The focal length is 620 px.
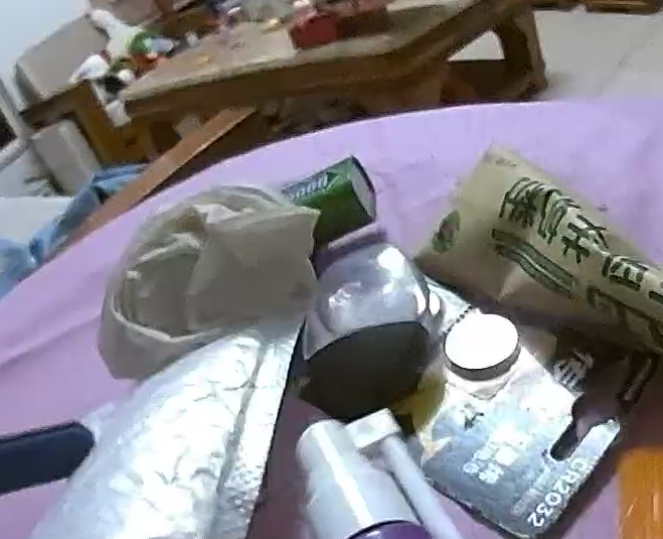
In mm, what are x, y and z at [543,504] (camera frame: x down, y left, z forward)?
(47, -44, 116)

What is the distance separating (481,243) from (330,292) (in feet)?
0.149

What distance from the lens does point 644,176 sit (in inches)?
7.85

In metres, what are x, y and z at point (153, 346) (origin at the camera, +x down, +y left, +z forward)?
(0.020, 0.052, 0.177)

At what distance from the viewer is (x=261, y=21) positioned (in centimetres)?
231.3

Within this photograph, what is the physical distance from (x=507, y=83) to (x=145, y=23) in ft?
8.059

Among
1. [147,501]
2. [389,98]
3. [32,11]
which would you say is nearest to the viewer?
[147,501]

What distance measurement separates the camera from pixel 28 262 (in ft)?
3.644

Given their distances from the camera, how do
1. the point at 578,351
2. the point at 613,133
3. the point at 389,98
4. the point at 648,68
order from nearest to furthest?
the point at 578,351 < the point at 613,133 < the point at 389,98 < the point at 648,68

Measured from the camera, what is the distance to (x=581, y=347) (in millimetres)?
146

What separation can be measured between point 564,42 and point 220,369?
262.7 centimetres

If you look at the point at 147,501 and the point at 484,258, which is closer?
the point at 147,501

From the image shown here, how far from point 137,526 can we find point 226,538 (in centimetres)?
1.9

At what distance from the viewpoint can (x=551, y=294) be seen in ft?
0.463

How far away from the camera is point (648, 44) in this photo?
215.2 cm

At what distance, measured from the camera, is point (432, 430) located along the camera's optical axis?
5.65 inches

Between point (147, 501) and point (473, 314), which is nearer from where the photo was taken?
point (147, 501)

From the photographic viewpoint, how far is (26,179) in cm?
313.3

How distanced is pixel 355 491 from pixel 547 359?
59 millimetres

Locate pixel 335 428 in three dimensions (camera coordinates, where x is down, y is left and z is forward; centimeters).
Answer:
(3.7, -0.1, 14.4)

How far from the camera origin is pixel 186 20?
3.040 meters

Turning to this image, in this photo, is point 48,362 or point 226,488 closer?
point 226,488

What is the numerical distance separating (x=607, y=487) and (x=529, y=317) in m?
0.055
